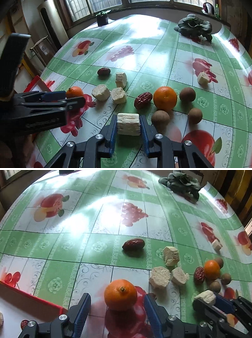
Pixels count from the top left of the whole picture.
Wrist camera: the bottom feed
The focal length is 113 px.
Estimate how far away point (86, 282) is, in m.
0.14
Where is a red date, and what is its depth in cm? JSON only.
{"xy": [133, 245], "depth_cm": 15.4}
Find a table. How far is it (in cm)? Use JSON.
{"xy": [74, 237], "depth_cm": 17.5}
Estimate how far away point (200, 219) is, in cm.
23.5
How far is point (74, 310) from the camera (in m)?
0.09
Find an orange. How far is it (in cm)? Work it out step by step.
Position in the image: (120, 295)
Endpoints: (103, 295), (137, 295)
Apparent span = 137 − 103 = 34 px
True span ≈ 3.3 cm
Distance from the camera = focal length × true span / apparent span = 113 × 3.3 / 34 = 11.0 cm
